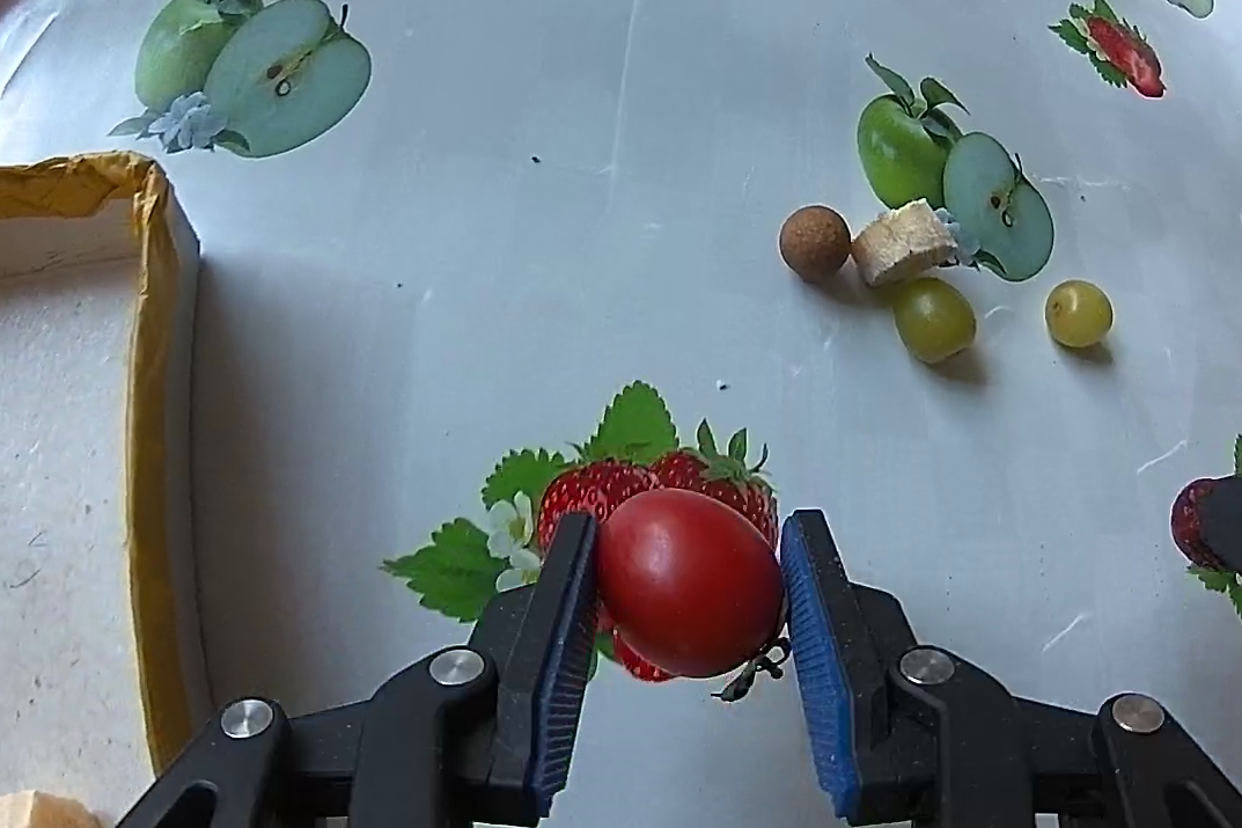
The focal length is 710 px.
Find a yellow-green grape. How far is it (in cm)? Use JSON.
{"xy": [933, 316], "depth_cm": 20.3}
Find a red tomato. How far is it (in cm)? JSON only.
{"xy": [689, 578], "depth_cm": 10.4}
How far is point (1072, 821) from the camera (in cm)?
6.2
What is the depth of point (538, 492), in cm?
16.9
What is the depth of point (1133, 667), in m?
0.183
